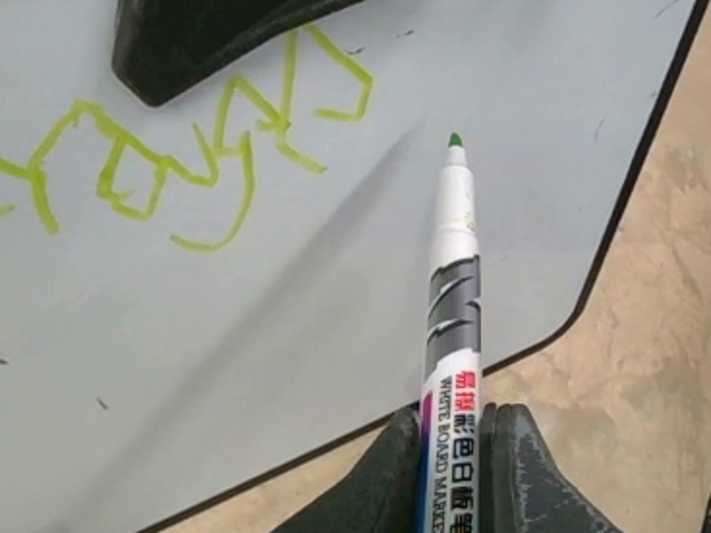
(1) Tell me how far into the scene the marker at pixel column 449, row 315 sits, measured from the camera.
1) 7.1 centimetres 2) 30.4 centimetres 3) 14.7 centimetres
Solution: 3
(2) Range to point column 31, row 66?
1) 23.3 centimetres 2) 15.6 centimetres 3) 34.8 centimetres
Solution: 2
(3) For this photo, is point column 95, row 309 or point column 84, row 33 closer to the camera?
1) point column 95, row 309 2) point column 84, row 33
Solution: 2
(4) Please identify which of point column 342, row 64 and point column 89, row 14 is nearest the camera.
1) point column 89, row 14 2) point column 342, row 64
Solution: 1
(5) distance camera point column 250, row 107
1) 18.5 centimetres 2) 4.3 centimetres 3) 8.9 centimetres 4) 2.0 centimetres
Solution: 1
